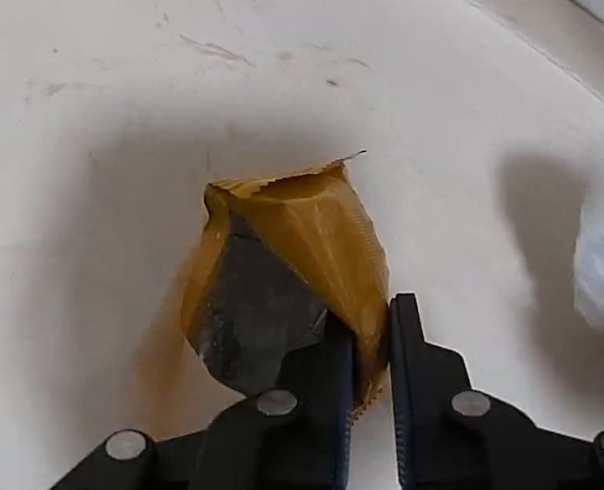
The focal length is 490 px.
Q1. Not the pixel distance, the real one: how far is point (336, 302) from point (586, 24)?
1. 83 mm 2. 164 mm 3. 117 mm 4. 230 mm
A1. 4

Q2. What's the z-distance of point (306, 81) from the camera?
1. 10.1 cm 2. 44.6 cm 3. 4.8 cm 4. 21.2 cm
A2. 4

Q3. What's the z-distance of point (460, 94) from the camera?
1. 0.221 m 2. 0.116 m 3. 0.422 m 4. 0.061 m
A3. 1

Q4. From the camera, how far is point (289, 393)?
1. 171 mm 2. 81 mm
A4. 2

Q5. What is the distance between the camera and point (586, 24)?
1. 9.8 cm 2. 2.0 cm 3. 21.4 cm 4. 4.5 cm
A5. 3

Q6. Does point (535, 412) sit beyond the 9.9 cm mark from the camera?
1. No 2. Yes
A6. 2

